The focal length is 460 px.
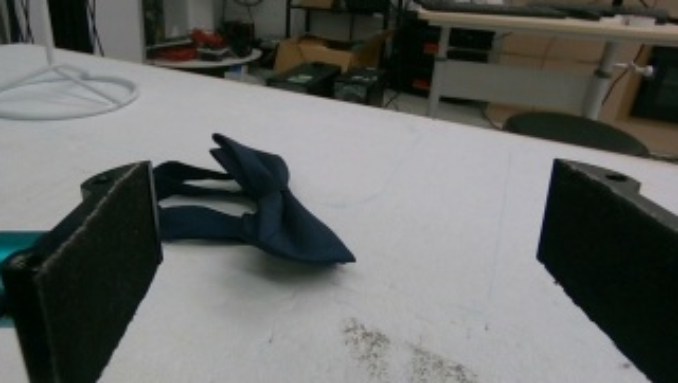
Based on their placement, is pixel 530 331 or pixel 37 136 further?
pixel 37 136

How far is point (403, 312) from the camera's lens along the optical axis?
7.81 inches

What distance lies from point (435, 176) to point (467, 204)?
0.04 meters

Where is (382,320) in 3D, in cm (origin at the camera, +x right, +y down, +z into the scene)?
(1.7, 5.2, 19.3)

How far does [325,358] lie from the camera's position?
0.17m

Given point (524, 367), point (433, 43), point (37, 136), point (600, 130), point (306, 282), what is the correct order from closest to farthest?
point (524, 367)
point (306, 282)
point (37, 136)
point (600, 130)
point (433, 43)

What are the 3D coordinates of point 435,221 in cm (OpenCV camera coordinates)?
(5.4, 1.6, 26.8)

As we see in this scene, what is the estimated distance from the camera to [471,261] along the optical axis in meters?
0.24

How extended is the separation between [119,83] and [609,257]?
48.7 cm

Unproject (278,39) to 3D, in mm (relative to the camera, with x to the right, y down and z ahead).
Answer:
(-459, -1151, 3392)

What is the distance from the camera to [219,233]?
22.4 centimetres

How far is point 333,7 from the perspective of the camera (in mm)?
3089

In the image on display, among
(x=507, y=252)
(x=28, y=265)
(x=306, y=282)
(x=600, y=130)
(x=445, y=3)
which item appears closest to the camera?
(x=28, y=265)

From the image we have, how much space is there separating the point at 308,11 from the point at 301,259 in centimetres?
342.1

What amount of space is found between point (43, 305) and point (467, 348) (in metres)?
0.16

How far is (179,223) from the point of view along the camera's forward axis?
0.22m

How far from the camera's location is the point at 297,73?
1793mm

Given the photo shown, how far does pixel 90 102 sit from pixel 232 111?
13.3cm

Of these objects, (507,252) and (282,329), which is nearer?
(282,329)

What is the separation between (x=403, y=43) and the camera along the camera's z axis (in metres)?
2.83

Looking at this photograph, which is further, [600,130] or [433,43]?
[433,43]

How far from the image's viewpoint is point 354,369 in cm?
16.9

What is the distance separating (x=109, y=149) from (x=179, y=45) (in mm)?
2897
